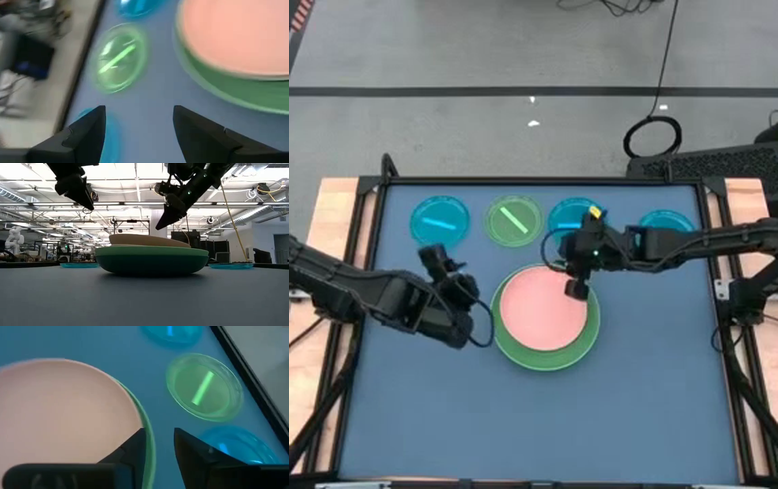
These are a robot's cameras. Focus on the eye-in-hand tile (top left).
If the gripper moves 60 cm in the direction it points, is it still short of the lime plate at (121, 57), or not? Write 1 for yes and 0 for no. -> 0
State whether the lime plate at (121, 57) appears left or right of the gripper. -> left
